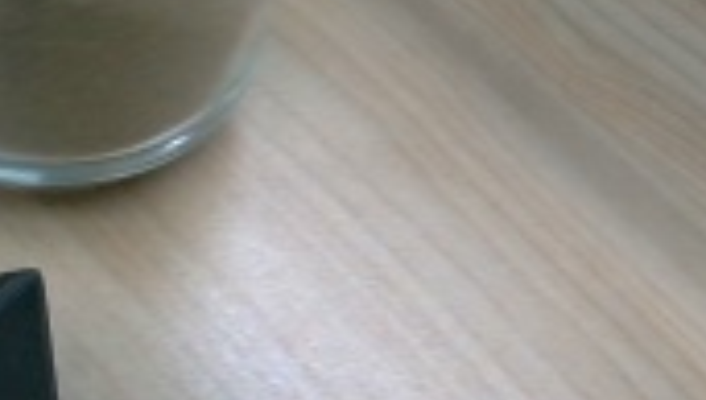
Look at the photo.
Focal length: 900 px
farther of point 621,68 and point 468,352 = point 621,68
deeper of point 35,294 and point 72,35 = point 72,35
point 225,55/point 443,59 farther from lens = point 443,59
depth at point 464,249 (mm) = 139
